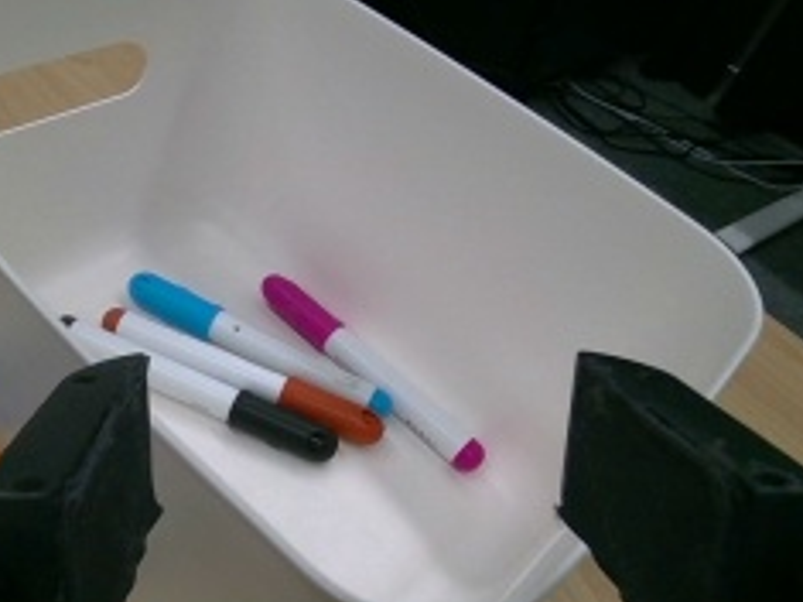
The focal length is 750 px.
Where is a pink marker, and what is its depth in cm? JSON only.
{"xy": [309, 319], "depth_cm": 35.4}
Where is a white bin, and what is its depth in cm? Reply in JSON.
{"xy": [305, 155], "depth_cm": 34.1}
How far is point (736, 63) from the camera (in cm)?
192.5
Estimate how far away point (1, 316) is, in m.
0.196
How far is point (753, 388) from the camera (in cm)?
40.6
